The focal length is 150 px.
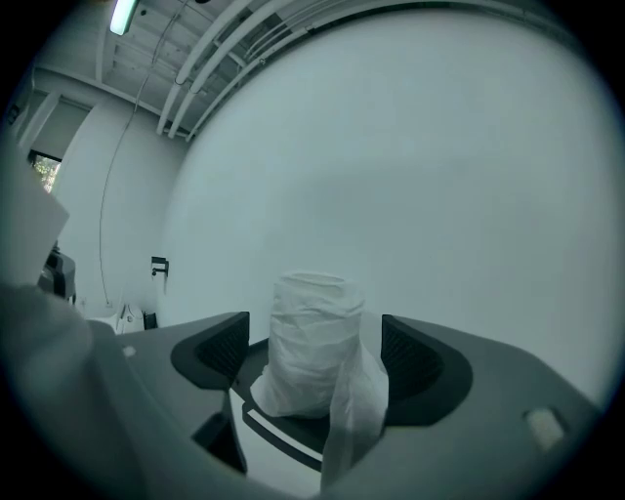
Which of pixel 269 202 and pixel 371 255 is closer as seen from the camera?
pixel 371 255

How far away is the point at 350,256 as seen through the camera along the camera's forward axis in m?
0.156

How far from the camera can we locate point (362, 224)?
155 mm

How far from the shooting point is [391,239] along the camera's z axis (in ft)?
0.450

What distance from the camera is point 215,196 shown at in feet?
1.260

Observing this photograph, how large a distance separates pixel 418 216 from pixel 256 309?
24.8 centimetres

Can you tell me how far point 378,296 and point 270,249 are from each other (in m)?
0.161

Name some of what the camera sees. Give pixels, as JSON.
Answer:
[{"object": "roll", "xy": [311, 340]}]

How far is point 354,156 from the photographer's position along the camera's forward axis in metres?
0.172

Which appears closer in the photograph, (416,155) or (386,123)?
(416,155)

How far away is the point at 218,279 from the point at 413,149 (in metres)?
0.408

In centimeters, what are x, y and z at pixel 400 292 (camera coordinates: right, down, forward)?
(8.2, 4.1, 12.5)

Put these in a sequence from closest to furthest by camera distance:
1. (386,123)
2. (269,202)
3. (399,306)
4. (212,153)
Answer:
(399,306)
(386,123)
(269,202)
(212,153)

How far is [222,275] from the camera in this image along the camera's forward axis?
0.284 m

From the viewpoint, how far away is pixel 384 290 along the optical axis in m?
0.133

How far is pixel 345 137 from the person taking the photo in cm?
18.5

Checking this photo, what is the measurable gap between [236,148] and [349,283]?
50.2 centimetres

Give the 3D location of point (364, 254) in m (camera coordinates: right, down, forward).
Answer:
(0.053, 0.006, 0.149)
